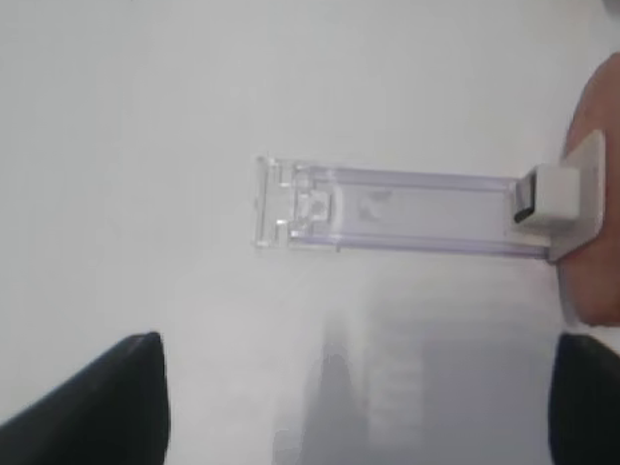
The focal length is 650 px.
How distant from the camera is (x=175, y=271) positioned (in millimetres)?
284

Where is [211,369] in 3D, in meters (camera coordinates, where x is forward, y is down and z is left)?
(0.276, 0.056, 0.040)

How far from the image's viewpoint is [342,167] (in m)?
0.287

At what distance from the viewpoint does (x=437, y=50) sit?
0.293m

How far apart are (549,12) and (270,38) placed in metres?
0.129

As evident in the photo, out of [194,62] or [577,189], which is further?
[194,62]

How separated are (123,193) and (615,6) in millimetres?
237

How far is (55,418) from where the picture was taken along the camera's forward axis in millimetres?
90

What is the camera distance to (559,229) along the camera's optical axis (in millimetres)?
251

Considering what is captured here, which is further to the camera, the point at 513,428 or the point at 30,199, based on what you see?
the point at 30,199

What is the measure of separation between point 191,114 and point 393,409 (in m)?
0.155

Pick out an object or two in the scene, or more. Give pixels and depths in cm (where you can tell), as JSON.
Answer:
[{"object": "clear holder rail", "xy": [393, 205]}, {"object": "bare desk", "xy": [87, 157], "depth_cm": 29.5}]

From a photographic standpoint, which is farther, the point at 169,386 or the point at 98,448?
the point at 169,386

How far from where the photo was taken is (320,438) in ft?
0.882

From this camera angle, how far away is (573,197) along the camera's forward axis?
0.235 metres

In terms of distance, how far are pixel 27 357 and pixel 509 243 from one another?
0.676ft

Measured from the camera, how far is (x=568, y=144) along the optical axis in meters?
0.264

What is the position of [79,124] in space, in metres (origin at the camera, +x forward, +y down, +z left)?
(0.297, -0.048, 0.102)
